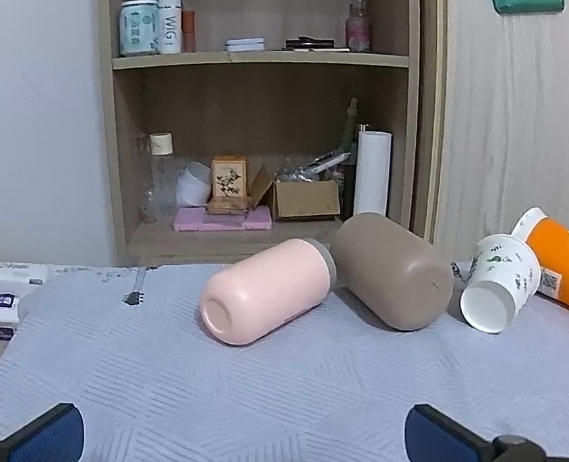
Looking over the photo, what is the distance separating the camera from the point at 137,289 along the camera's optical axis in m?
0.464

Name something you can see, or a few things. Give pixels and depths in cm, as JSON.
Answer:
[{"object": "white leaf-print paper cup", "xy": [498, 283], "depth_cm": 39.6}, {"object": "tissue pack", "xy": [1, 300], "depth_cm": 88.5}, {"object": "pink cup", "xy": [265, 290], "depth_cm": 37.8}, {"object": "taupe cup", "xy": [390, 280], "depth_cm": 39.0}, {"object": "pale blue patterned cloth", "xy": [233, 401], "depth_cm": 31.6}]

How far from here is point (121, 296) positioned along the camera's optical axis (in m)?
0.452

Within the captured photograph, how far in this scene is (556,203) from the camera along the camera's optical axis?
0.773 meters

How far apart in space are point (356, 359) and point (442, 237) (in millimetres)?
464

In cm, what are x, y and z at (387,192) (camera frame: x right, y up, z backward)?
(18.2, 7.0, -88.1)

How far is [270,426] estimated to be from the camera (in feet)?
0.962

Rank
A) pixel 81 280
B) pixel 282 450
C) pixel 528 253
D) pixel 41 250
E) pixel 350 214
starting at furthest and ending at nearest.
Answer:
pixel 41 250 → pixel 350 214 → pixel 81 280 → pixel 528 253 → pixel 282 450

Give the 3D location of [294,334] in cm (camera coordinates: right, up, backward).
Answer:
(0.9, -8.3, -40.2)

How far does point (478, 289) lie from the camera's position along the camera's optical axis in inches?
16.11

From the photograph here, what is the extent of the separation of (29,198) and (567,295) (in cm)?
112.7

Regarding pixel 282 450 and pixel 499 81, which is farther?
pixel 499 81

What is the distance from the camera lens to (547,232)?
47.5 centimetres

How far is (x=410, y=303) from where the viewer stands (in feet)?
1.290

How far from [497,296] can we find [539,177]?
455 millimetres

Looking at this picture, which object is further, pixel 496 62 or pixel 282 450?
pixel 496 62

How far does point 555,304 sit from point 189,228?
2.035ft

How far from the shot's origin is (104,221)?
1143 millimetres
